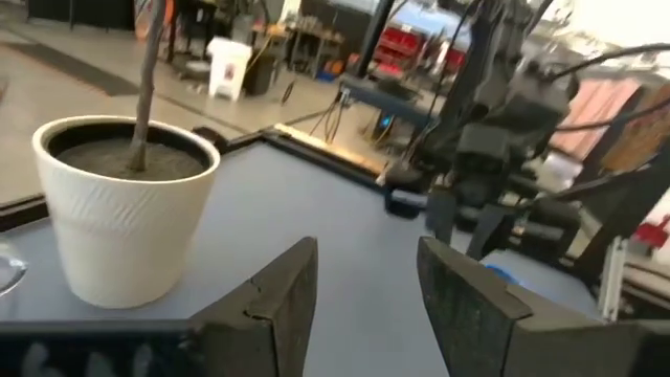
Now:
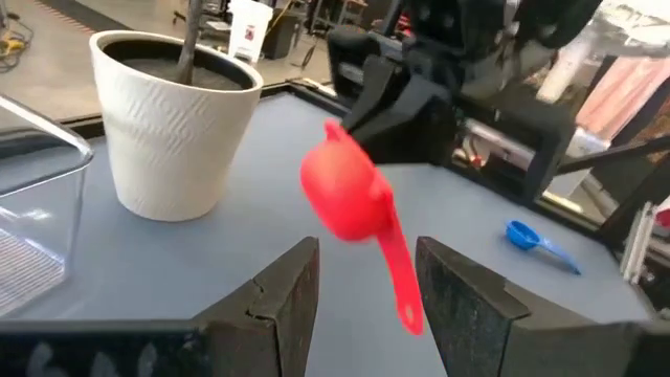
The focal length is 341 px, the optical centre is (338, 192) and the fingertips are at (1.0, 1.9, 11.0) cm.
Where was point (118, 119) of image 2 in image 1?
[64, 215]
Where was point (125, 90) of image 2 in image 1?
[68, 188]
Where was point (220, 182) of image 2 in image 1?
[181, 260]
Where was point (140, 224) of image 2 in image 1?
[95, 313]
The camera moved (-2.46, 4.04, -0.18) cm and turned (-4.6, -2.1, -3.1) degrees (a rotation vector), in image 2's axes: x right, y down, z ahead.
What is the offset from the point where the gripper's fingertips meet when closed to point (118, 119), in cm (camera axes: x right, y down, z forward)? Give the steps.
Match in image 1: (64, 215)
Lens distortion: small
Corrected for the turn = (64, 215) rotated by (4.6, 2.1, 3.1) degrees = (84, 173)
Disparity in y = 173 - 119 = 54 px
Pixels from centre = 173 - 192 = -19 px
Depth = (focal length × move down - pixels from centre × move ahead) / disparity = (341 × 4.04 - (-19) × (-0.18)) / 54 = (1377.64 - 3.42) / 54 = 1374.22 / 54 = 25.4 cm
Right of the camera ≈ -16.6 cm
Down from the camera ≈ -5.5 cm
Offset = (right, down, depth) - fingertips = (-16.6, -5.5, 25.4) - (1.0, 1.9, 11.0) = (-17.6, -7.4, 14.4) cm
Between the fingers? no
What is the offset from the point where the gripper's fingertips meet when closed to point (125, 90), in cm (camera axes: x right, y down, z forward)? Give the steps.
Match in image 1: (68, 188)
Lens distortion: small
Corrected for the turn = (68, 188) rotated by (4.6, 2.1, 3.1) degrees = (88, 147)
Disparity in y = 147 - 90 = 57 px
Pixels from centre = 147 - 192 = -45 px
Depth = (focal length × move down - pixels from centre × move ahead) / disparity = (341 × 4.04 - (-45) × (-0.18)) / 57 = (1377.64 - 8.1) / 57 = 1369.54 / 57 = 24.0 cm
Right of the camera ≈ -15.2 cm
Down from the camera ≈ -7.2 cm
Offset = (right, down, depth) - fingertips = (-15.2, -7.2, 24.0) - (1.0, 1.9, 11.0) = (-16.2, -9.1, 13.0) cm
Between the fingers? no
